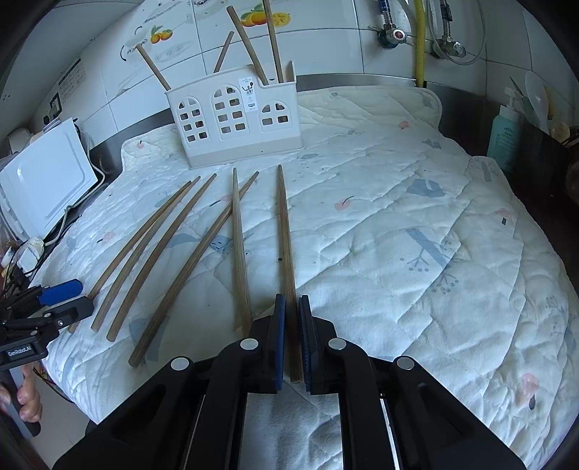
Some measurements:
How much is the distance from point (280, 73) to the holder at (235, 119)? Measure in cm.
Just about 9.2 centimeters.

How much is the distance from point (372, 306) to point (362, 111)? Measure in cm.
Just about 39.9 centimeters.

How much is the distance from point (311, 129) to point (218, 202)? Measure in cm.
Just about 26.3 centimeters.

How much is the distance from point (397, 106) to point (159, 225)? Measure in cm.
Just about 46.2 centimeters.

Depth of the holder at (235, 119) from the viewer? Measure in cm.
It's roughly 27.4 centimeters from the lens.

